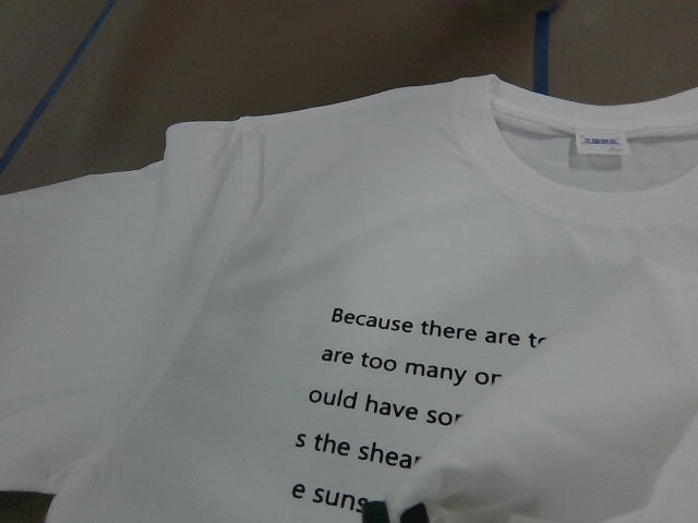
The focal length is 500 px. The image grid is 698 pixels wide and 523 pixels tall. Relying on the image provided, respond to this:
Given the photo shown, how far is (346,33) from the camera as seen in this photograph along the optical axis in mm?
415

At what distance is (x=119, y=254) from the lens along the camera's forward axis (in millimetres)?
325

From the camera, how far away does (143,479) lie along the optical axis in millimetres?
245

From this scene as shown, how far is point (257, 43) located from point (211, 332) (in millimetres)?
263

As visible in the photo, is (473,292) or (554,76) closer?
(473,292)

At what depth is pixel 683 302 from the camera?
9.04 inches

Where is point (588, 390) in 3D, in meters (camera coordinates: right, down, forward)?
(0.095, 0.052, 0.202)

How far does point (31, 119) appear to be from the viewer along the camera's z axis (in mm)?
412

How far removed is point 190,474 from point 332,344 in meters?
0.094

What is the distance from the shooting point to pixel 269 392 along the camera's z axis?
0.863 feet

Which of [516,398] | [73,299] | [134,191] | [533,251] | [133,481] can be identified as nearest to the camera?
[516,398]

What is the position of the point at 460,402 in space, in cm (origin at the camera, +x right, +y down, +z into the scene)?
(5.4, 7.0, 24.7)

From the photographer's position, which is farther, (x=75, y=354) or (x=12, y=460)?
(x=75, y=354)

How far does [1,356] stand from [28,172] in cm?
15.2

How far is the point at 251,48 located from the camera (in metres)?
0.421

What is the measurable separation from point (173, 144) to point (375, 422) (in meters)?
0.242

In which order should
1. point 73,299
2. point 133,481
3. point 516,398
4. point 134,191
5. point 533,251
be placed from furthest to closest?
point 134,191 → point 73,299 → point 533,251 → point 133,481 → point 516,398

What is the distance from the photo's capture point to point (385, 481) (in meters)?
0.232

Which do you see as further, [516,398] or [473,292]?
[473,292]

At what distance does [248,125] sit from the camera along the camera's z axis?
0.366 m

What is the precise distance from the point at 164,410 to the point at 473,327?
0.554ft

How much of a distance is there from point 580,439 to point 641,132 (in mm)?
216

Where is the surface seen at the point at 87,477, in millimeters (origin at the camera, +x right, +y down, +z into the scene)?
(-130, 108, 248)
